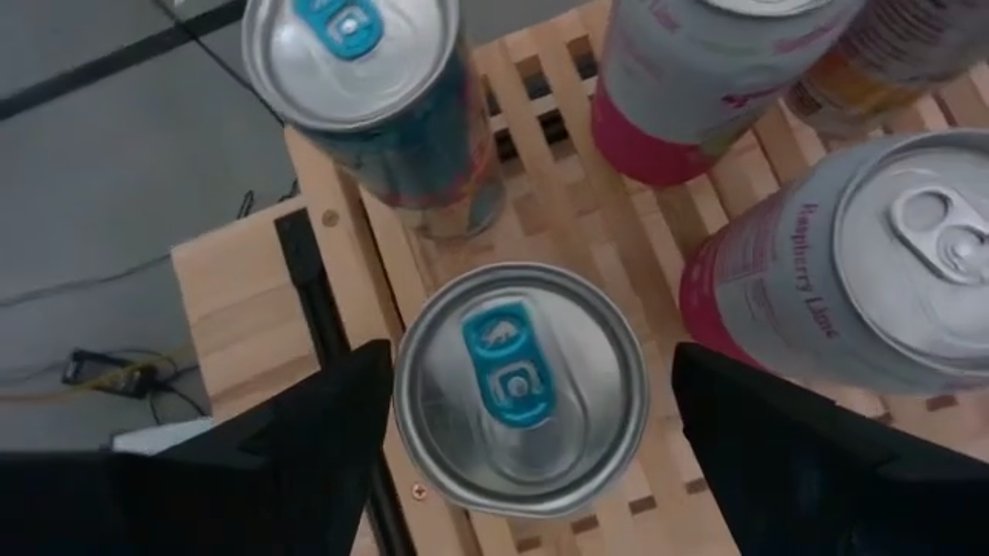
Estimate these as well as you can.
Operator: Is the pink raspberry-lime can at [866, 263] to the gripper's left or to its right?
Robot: right
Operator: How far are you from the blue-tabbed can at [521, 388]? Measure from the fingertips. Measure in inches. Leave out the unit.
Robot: 0.4
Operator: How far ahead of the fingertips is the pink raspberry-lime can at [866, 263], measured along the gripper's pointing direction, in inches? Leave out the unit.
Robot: 0.4
